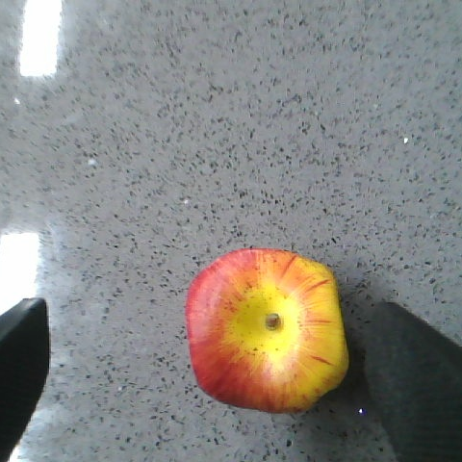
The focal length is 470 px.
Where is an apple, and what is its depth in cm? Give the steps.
Location: (268, 341)
Endpoints: (257, 248), (274, 412)
Size in pixels = √((274 - 257)² + (412 - 248)²) = 165 px
Physical size ≈ 6.1 cm
Distance from the camera = focal length · physical size / size in pixels = 470 · 6.1 / 165 = 17.4 cm
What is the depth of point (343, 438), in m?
0.222
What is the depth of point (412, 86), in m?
0.275
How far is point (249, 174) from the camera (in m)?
0.269
